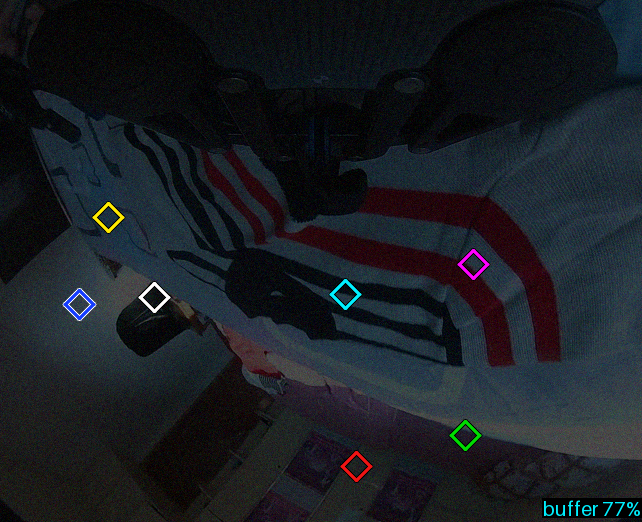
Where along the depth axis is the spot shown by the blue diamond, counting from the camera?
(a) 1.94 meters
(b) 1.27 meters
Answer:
a
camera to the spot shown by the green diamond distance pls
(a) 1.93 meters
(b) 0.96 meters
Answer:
b
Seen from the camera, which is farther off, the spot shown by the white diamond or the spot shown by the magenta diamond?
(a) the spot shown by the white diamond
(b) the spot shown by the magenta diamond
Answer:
a
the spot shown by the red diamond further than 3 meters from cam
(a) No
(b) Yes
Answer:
a
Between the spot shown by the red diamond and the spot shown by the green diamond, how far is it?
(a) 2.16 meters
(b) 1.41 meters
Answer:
b
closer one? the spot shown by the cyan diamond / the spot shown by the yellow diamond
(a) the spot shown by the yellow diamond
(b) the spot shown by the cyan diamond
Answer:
b
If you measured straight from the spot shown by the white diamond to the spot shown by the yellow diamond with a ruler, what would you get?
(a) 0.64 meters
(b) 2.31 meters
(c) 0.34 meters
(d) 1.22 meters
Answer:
b
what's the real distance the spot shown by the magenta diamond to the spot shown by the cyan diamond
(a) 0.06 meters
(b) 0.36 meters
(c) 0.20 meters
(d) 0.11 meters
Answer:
d
